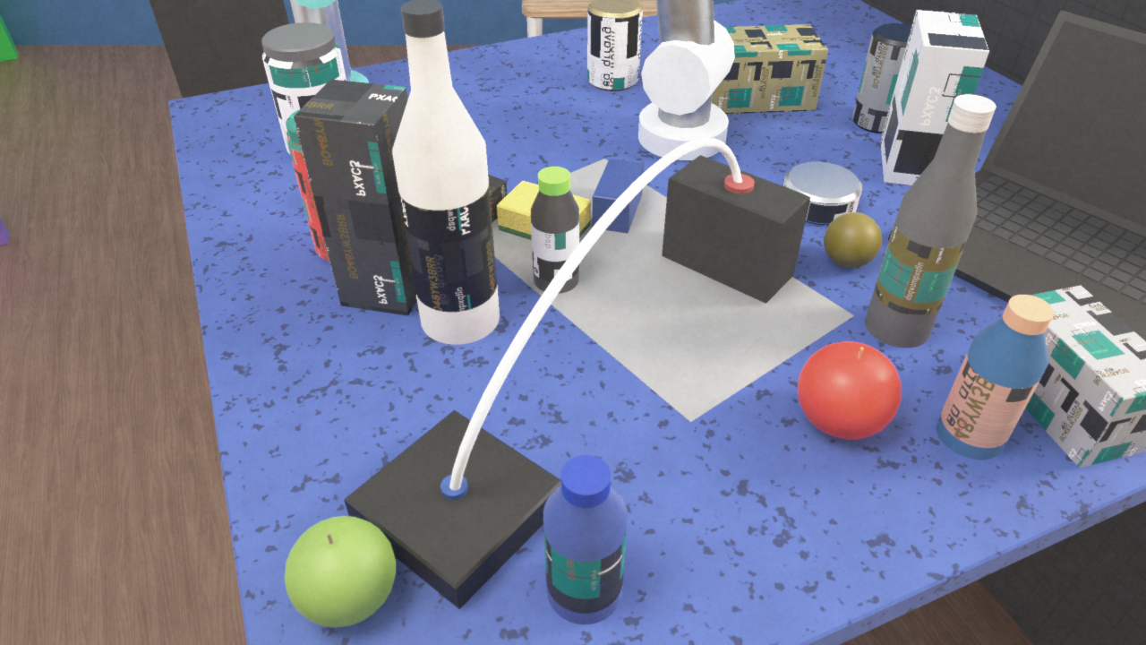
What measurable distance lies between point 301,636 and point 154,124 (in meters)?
2.797

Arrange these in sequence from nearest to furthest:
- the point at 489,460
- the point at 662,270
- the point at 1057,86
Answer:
the point at 489,460 → the point at 662,270 → the point at 1057,86

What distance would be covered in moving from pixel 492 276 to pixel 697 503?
274 millimetres

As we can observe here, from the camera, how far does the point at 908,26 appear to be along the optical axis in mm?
1021

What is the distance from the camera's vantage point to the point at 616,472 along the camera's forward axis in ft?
2.152

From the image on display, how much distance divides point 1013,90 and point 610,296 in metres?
0.738

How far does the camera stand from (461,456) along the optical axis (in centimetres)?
56.7

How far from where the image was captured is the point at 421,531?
579 millimetres

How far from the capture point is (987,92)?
1.153 meters

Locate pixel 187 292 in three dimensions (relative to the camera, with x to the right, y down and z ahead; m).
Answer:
(-1.024, -0.080, 2.179)

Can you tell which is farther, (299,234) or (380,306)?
(299,234)

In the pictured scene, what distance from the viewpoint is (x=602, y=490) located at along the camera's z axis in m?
0.485

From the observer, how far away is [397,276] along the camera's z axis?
30.17 inches

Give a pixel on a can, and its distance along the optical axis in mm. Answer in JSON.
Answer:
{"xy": [825, 190], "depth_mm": 901}

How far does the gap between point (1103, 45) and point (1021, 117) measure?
10.4cm

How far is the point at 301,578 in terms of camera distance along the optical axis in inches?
20.57

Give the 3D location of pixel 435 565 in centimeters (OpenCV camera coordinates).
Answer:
(-9.4, 16.6, 55.9)
